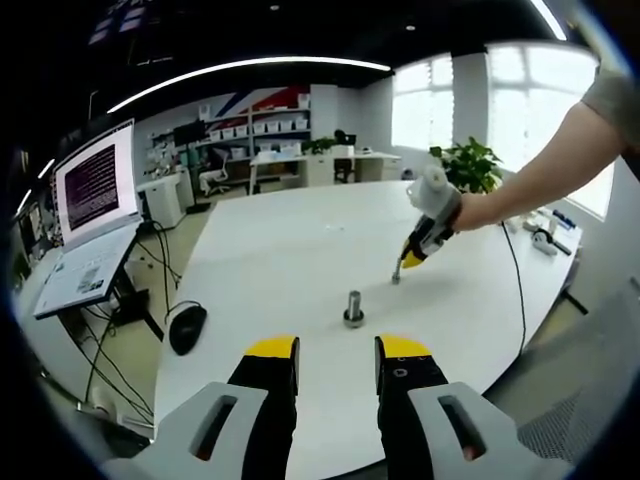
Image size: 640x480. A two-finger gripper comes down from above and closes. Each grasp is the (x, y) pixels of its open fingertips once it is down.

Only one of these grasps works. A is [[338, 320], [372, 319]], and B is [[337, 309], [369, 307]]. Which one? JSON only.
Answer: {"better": "B", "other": "misses"}

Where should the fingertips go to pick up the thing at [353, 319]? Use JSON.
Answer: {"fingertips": [[342, 307], [365, 309]]}

